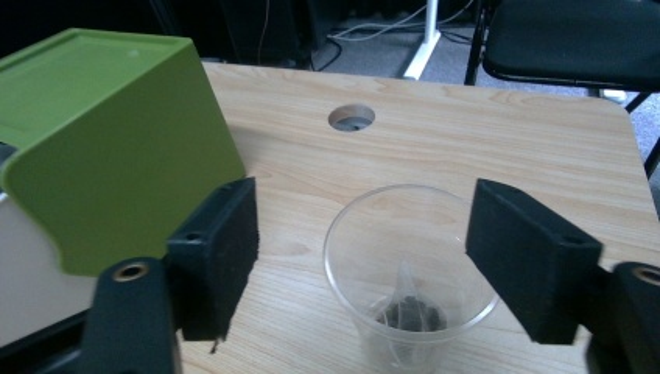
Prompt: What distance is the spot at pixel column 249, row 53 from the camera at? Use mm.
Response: 1523mm

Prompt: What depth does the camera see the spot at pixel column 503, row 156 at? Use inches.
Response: 11.5in

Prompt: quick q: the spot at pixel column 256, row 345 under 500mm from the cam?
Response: yes

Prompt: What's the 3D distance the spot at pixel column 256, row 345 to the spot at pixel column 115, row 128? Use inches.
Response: 6.0in

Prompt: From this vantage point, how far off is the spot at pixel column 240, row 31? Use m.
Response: 1.450m

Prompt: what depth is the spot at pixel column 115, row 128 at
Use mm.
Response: 191mm

